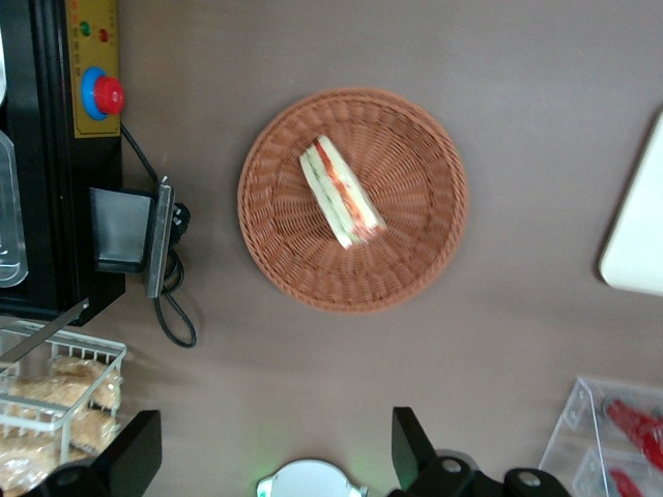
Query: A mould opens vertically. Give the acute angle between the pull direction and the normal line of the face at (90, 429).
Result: 33 deg
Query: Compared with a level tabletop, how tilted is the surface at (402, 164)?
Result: 7 deg
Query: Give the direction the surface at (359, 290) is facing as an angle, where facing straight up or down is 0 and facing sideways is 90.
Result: 47 deg
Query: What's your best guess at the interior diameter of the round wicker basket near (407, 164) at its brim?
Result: 27.7 cm
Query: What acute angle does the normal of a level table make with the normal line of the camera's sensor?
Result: 17 deg
